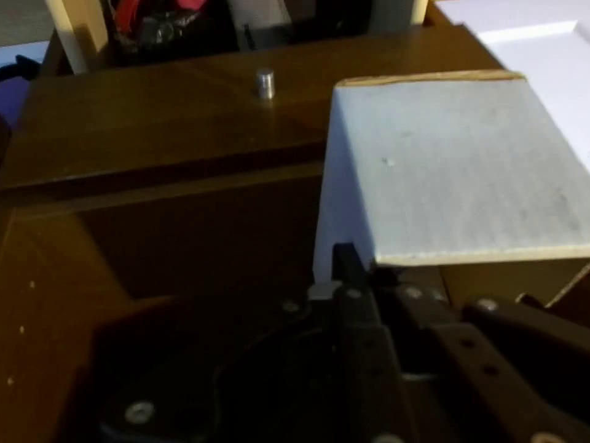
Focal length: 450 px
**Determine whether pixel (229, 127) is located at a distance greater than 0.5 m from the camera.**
no

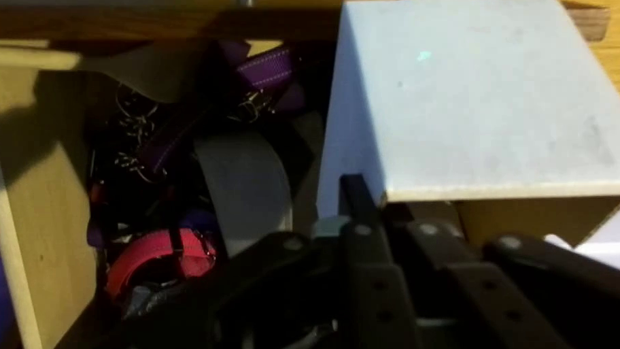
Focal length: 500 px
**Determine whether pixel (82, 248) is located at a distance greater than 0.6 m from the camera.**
no

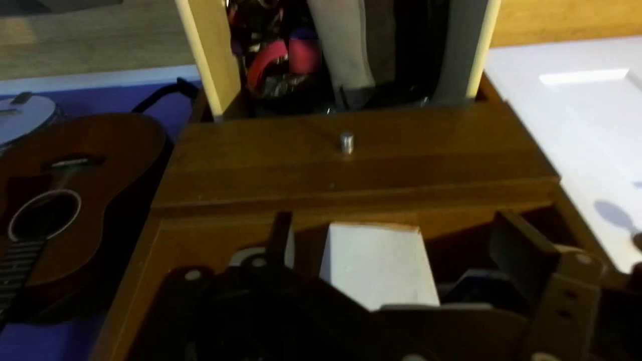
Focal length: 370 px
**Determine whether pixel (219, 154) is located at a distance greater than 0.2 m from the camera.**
yes

